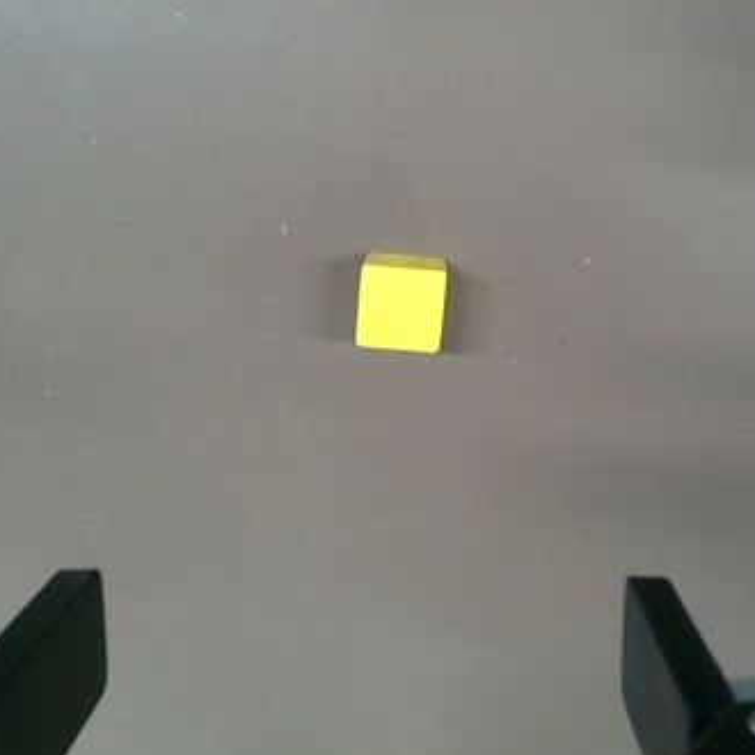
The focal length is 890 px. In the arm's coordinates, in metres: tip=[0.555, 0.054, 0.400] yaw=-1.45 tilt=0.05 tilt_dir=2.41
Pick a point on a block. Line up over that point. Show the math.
Block: pixel (403, 284)
Where the gripper would land: (430, 287)
Offset right in the picture ≈ -0.016 m
Offset up in the picture ≈ 0.002 m
Picture right, in the arm's axes = (cos(yaw), sin(yaw)) = (cos(-1.45), sin(-1.45)) = (0.121, -0.993)
Picture up, in the arm's axes = (-sin(yaw), cos(yaw)) = (0.993, 0.121)
Move = offset right * picture right + offset up * picture up = -0.016 * (0.121, -0.993) + 0.002 * (0.993, 0.121) = (0.000, 0.016) m
New position = tip + move = (0.555, 0.054) + (0.000, 0.016) = (0.555, 0.070) m
Length of the move = sqrt(0.000^2 + 0.016^2) = 0.016 m
Lined up already (within 0.02 m)? 0.016 < 0.02, so yes
